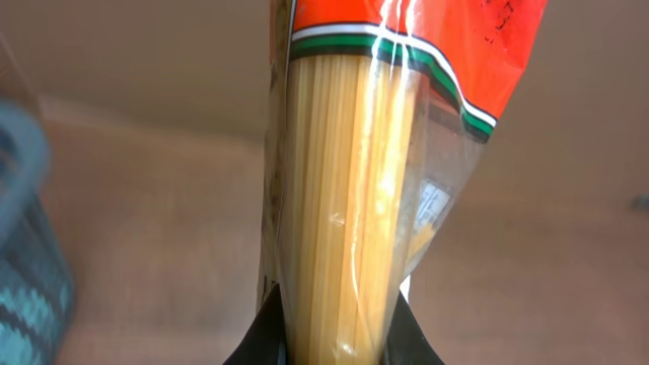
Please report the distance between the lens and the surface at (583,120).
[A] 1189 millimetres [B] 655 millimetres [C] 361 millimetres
[B] 655 millimetres
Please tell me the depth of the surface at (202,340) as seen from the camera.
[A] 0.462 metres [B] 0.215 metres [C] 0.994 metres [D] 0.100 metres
[A] 0.462 metres
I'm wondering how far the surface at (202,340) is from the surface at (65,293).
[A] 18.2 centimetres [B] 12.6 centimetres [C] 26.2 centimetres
[A] 18.2 centimetres
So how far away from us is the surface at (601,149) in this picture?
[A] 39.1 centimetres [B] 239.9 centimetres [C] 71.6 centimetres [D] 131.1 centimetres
[C] 71.6 centimetres
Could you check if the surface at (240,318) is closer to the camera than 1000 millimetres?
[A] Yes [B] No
[A] Yes
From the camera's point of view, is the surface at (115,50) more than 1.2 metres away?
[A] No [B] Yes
[A] No
